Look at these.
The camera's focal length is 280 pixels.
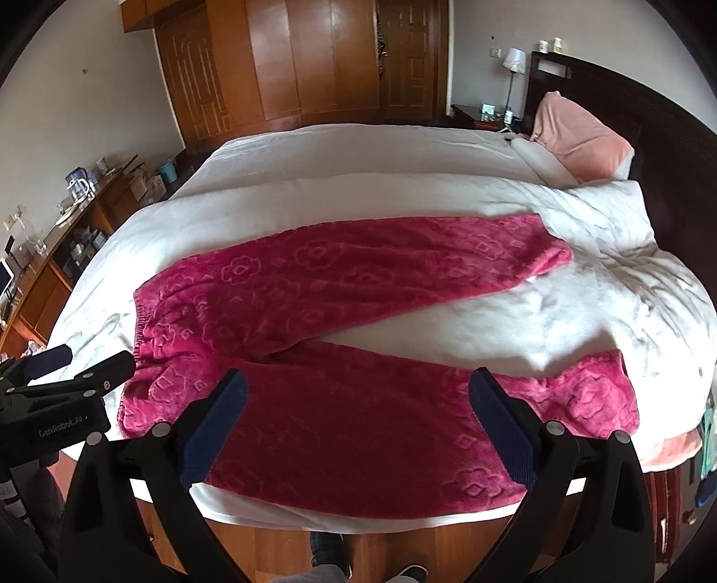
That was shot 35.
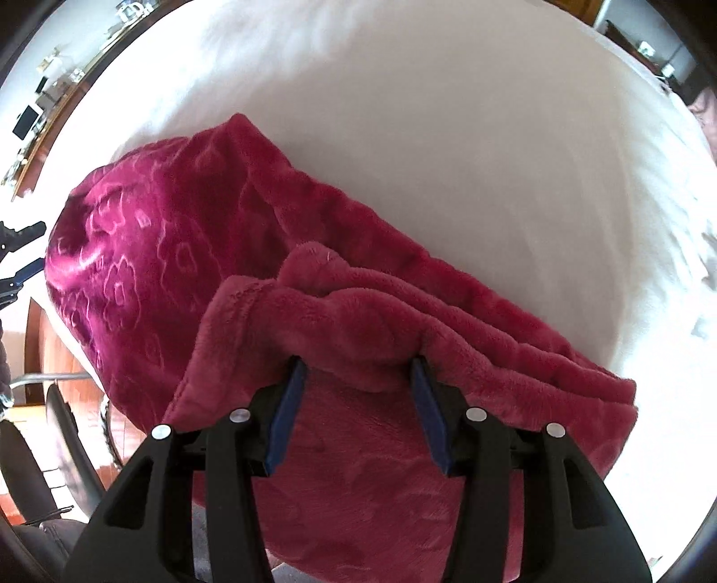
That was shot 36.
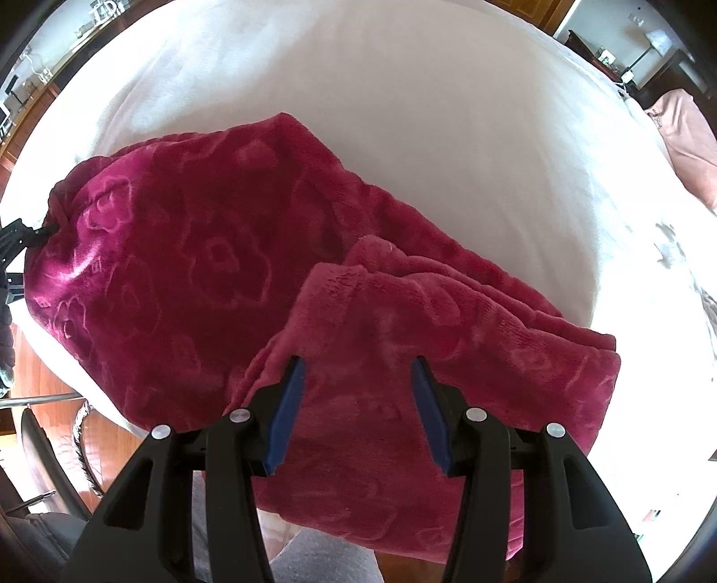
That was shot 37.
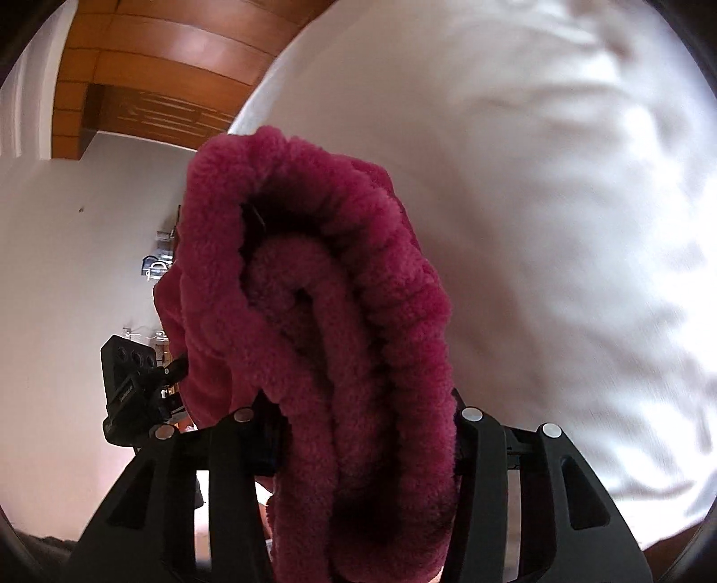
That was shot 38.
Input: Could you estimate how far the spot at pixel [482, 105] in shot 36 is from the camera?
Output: The depth at the spot at pixel [482, 105] in shot 36 is 18.4 cm.
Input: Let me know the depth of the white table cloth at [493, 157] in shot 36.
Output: From the lens, the white table cloth at [493, 157] in shot 36 is about 18.0 cm away.
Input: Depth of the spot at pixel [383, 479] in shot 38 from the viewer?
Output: The picture puts the spot at pixel [383, 479] in shot 38 at a depth of 7.2 cm.
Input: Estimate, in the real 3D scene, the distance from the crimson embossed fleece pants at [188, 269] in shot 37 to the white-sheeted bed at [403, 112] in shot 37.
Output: The 3D distance between the crimson embossed fleece pants at [188, 269] in shot 37 and the white-sheeted bed at [403, 112] in shot 37 comes to 25.0 cm.
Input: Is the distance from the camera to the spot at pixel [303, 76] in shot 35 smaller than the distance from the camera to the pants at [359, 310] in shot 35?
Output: no
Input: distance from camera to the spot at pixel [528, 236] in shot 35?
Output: Relative to the camera, the spot at pixel [528, 236] in shot 35 sits at a depth of 51.9 cm.
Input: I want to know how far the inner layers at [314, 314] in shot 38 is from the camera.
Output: Seen from the camera, the inner layers at [314, 314] in shot 38 lies at a depth of 7.3 cm.
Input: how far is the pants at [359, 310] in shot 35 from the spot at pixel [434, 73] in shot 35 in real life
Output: The real-world distance between the spot at pixel [434, 73] in shot 35 and the pants at [359, 310] in shot 35 is approximately 368.9 cm.
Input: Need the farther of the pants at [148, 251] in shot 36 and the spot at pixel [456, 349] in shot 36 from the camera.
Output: Comparing the spot at pixel [456, 349] in shot 36 and the pants at [148, 251] in shot 36, the more distant object is the pants at [148, 251] in shot 36.
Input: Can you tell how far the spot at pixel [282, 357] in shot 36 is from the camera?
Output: The distance from the camera to the spot at pixel [282, 357] in shot 36 is 12.9 cm.
